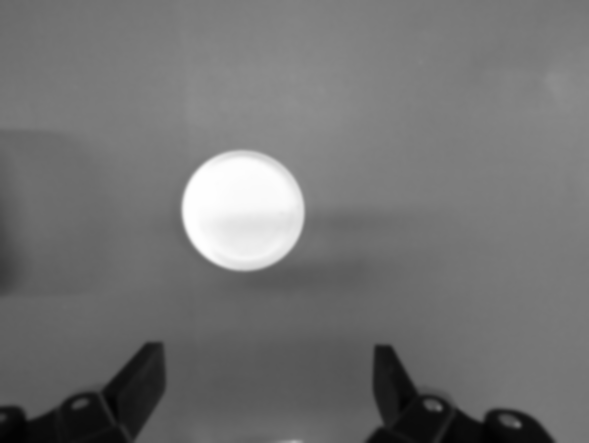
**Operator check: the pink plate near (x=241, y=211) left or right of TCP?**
left

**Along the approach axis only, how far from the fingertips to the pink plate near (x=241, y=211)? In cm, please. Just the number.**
40.1

